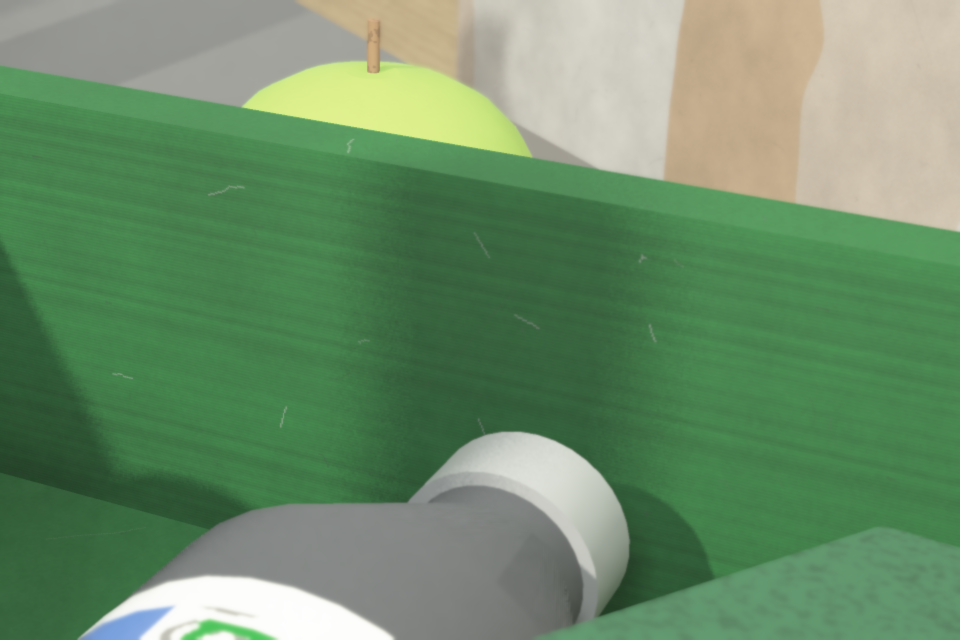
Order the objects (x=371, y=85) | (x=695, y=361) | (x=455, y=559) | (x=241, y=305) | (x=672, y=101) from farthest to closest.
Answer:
1. (x=672, y=101)
2. (x=371, y=85)
3. (x=241, y=305)
4. (x=695, y=361)
5. (x=455, y=559)

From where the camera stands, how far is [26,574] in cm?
28.6

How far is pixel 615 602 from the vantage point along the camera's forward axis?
273 millimetres

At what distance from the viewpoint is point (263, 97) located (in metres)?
0.337

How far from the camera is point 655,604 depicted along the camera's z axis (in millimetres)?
143

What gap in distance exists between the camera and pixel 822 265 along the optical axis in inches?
9.42

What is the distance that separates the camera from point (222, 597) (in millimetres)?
175

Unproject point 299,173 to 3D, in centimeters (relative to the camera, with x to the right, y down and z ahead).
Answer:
(-2.8, -2.2, 26.8)

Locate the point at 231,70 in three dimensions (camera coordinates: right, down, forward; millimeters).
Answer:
(-82, -83, 577)

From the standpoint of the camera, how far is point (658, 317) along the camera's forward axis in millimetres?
252

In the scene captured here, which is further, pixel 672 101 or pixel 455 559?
pixel 672 101

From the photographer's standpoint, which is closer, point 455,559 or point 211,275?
point 455,559

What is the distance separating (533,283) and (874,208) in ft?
1.373

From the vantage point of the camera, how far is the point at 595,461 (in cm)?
26.5

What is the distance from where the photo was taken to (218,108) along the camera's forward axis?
28.3 centimetres

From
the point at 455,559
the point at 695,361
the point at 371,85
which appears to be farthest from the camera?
the point at 371,85

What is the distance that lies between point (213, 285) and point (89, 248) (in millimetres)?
24

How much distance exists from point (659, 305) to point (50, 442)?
11.9cm

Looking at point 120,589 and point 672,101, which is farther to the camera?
point 672,101

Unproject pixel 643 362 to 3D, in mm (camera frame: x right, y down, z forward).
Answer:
(24, 6, 256)

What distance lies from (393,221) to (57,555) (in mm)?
84

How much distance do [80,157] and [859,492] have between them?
13.4 centimetres
